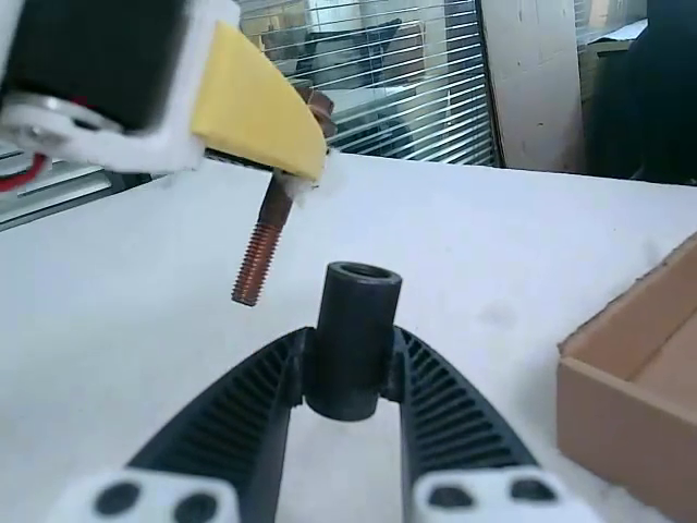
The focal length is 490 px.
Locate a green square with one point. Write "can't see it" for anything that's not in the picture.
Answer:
can't see it
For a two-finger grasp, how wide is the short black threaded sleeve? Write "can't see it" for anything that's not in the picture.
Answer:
About 0.8 inches
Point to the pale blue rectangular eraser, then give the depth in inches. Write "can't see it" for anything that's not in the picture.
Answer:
can't see it
